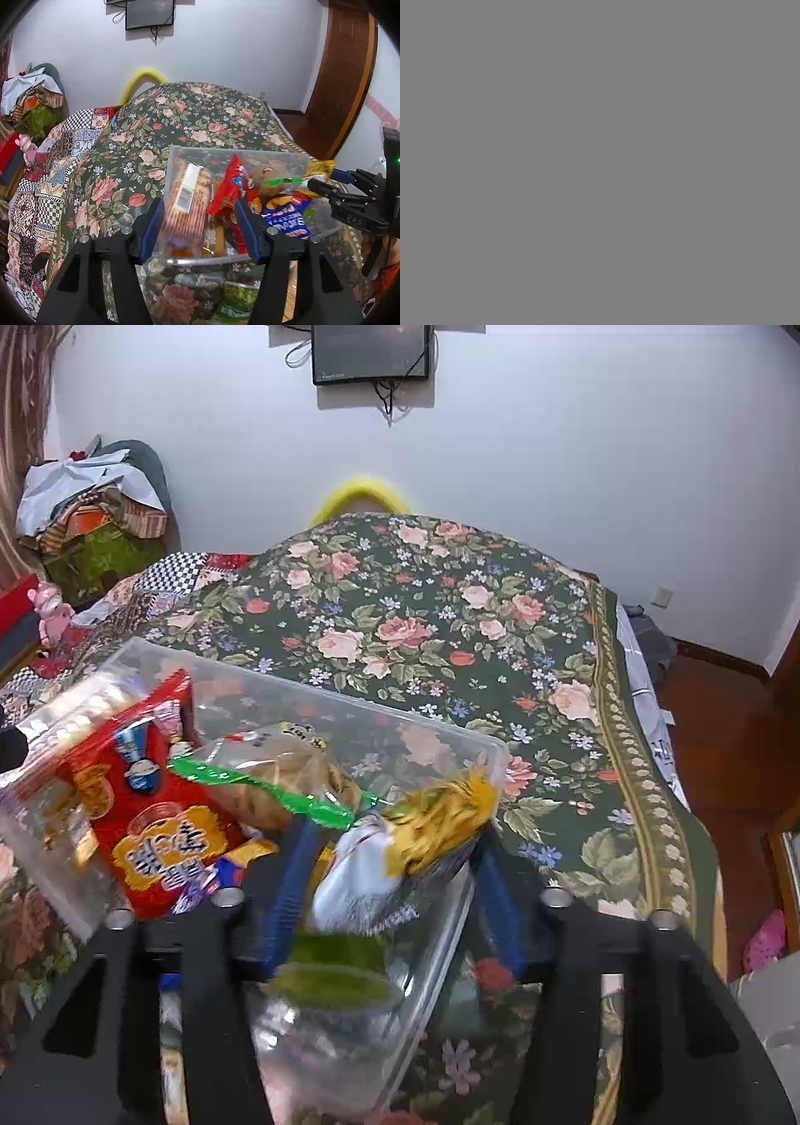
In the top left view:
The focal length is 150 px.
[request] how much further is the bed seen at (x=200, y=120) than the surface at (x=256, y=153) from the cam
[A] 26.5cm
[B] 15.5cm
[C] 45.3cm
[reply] A
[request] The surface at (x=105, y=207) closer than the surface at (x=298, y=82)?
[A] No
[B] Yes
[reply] B
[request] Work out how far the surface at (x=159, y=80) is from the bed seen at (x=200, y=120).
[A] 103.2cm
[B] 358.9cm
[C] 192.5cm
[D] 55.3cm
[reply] A
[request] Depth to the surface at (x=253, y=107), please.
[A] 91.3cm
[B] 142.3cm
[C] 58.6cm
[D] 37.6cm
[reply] C
